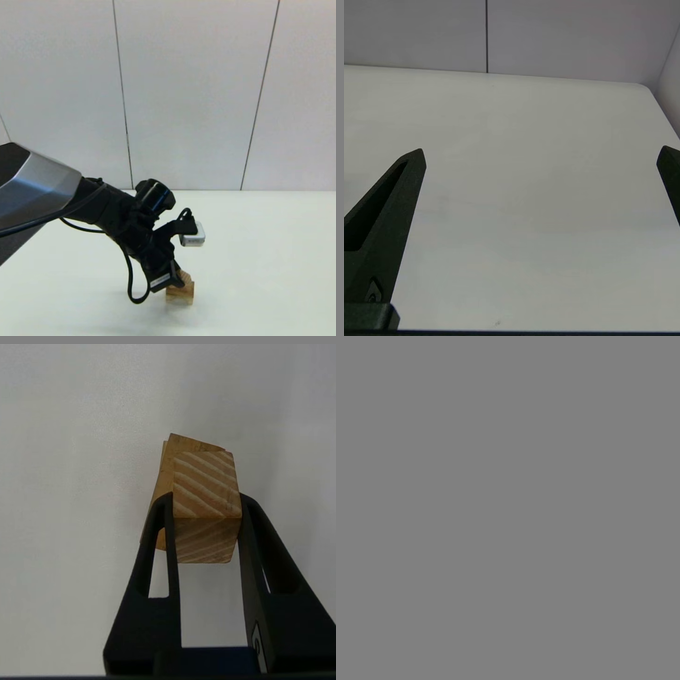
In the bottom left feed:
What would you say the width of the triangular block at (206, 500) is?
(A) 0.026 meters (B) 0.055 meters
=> A
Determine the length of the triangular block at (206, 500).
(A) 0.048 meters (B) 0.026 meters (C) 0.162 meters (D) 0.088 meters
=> A
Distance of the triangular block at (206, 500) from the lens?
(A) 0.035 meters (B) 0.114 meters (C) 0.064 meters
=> B
